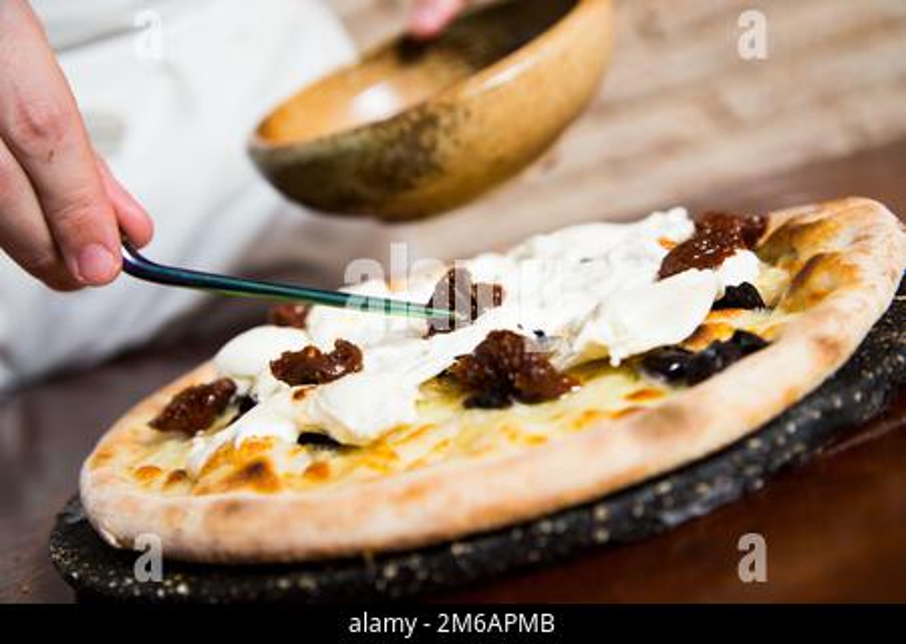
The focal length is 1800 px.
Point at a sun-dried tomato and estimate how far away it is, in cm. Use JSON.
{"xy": [508, 373], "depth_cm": 56.3}
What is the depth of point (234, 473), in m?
0.57
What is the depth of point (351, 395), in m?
0.56
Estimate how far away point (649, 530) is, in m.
0.51
